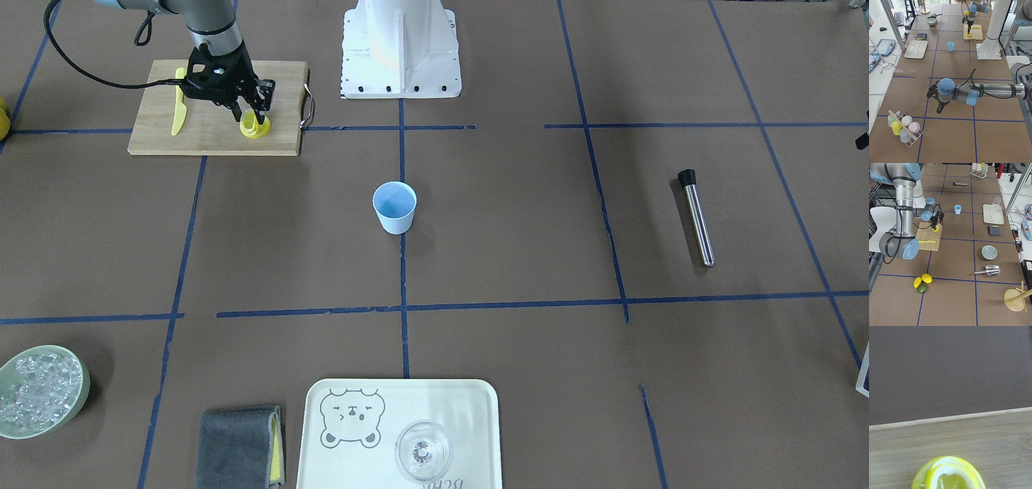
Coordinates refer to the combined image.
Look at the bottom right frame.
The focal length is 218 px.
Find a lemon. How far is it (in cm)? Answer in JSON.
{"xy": [949, 483], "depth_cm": 15.0}
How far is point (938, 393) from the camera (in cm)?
20.1
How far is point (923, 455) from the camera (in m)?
0.181
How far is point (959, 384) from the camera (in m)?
0.201
